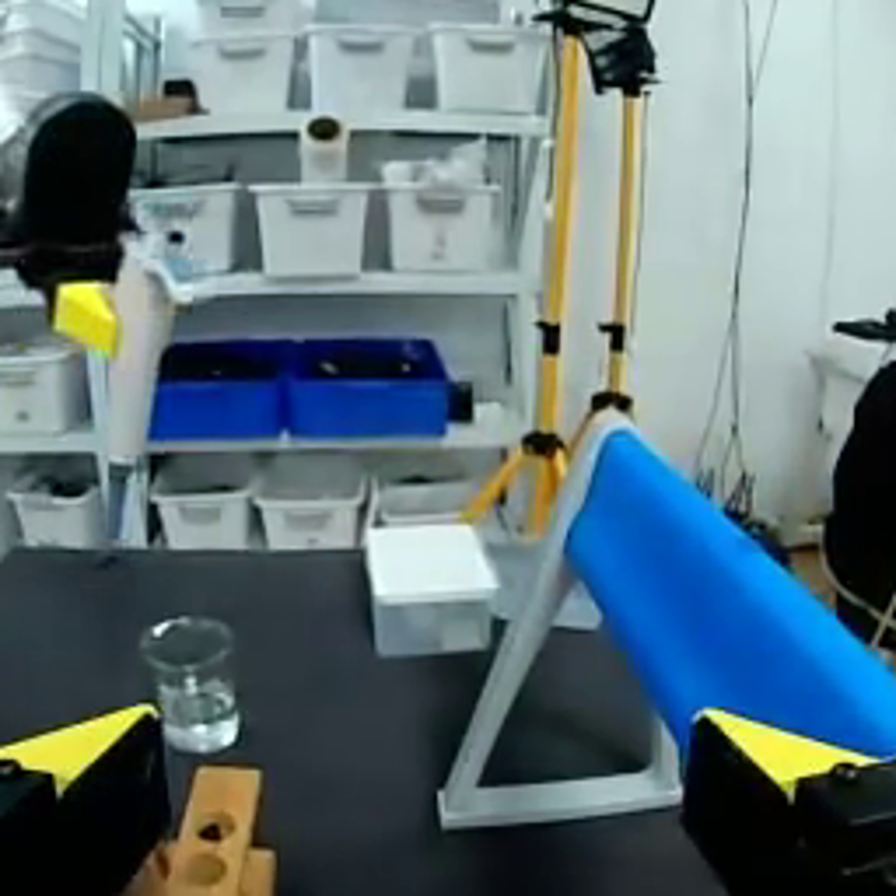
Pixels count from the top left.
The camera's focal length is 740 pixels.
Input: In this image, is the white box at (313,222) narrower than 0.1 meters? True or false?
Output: False.
